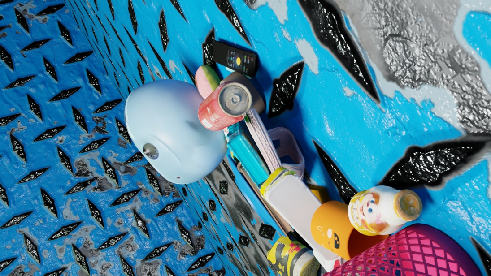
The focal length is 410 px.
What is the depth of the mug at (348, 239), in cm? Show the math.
Opposite edges: (315, 210), (367, 248)
Actual span across the line of sight ≈ 10.0 cm
Apparent span = √((367 - 315)² + (248 - 210)²) = 64 px
Distance from the camera = focal length × actual span / apparent span = 410 × 10.0 / 64 = 64.1 cm
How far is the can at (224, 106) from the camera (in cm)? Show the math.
Opposite edges: (204, 126), (246, 87)
Actual span across the line of sight ≈ 10.2 cm
Apparent span = √((246 - 204)² + (126 - 87)²) = 57 px
Distance from the camera = focal length × actual span / apparent span = 410 × 10.2 / 57 = 73.4 cm
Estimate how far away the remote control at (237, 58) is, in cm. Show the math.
Opposite edges: (212, 51), (257, 66)
Actual span across the line of sight ≈ 8.6 cm
Apparent span = √((257 - 212)² + (66 - 51)²) = 47 px
Distance from the camera = focal length × actual span / apparent span = 410 × 8.6 / 47 = 75.0 cm
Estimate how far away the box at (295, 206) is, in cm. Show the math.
Opposite edges: (261, 184), (322, 247)
Actual span across the line of sight ≈ 14.5 cm
Apparent span = √((322 - 261)² + (247 - 184)²) = 88 px
Distance from the camera = focal length × actual span / apparent span = 410 × 14.5 / 88 = 67.6 cm
